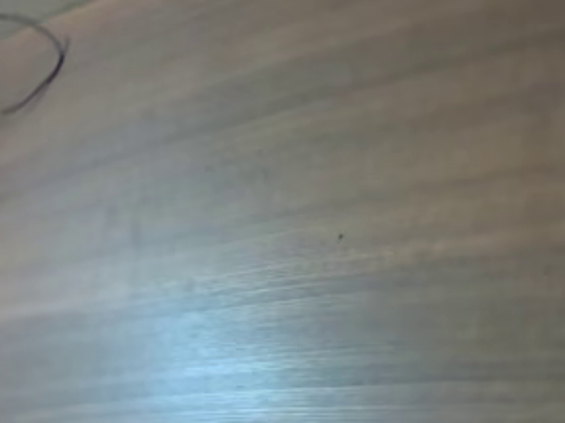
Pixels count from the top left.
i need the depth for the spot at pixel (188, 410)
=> 46.1 centimeters
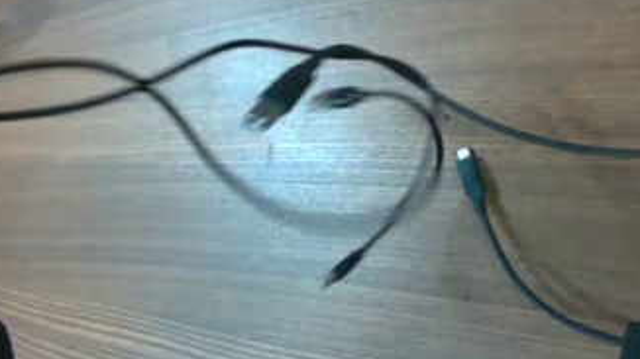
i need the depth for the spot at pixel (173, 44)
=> 50.6 centimeters
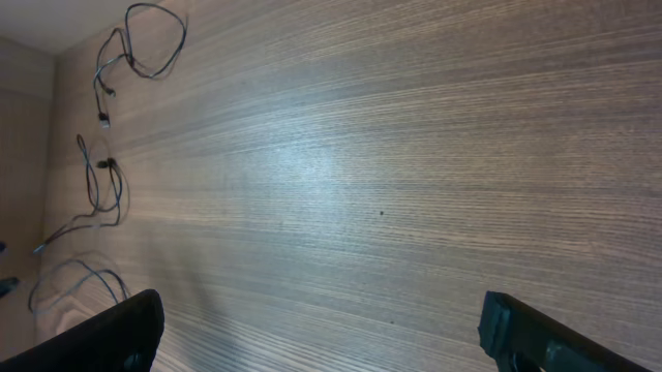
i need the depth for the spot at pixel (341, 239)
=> 36.4 centimeters
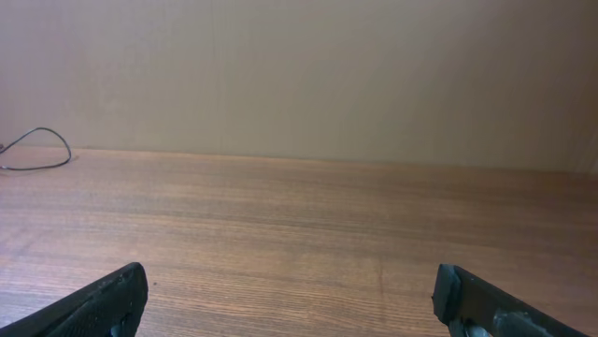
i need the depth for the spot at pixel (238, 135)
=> 63.3 centimeters
